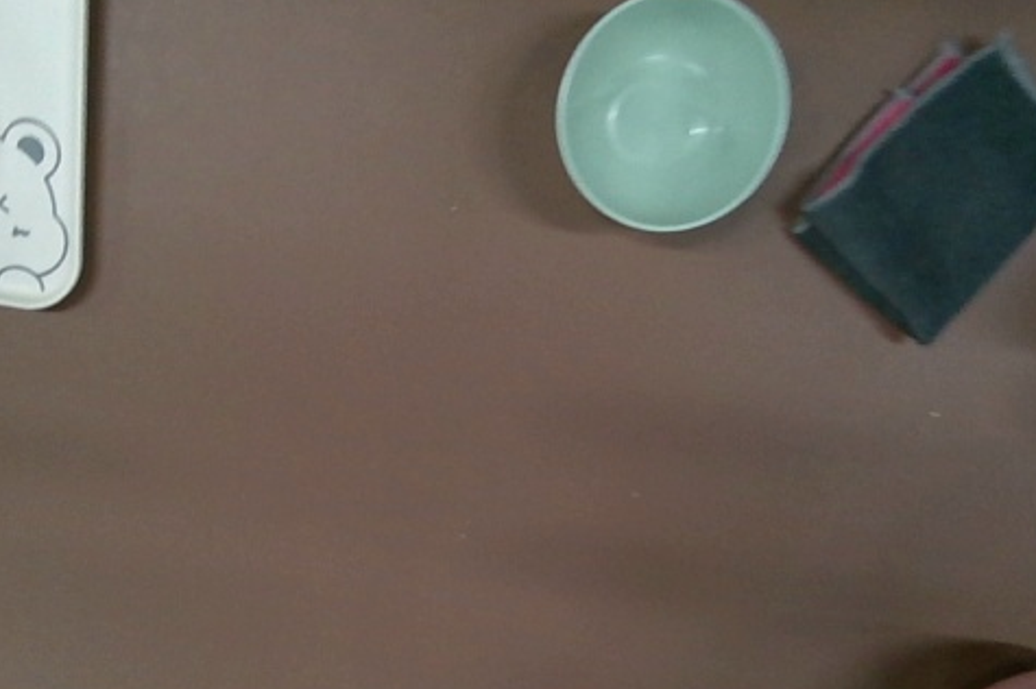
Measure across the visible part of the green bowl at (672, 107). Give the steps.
Actual size ≈ 12.3 cm
Edges: (555, 110), (790, 110)
Size in pixels = 790 - 555 = 235 px
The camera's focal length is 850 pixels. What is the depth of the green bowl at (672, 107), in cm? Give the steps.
Depth = focal length × actual size / size in pixels = 850 × 12.3 / 235 = 44.5 cm
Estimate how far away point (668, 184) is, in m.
0.482
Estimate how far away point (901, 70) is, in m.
0.476
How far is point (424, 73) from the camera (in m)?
0.485
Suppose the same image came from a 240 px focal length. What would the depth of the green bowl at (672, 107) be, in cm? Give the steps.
Depth = focal length × actual size / size in pixels = 240 × 12.3 / 235 = 12.6 cm
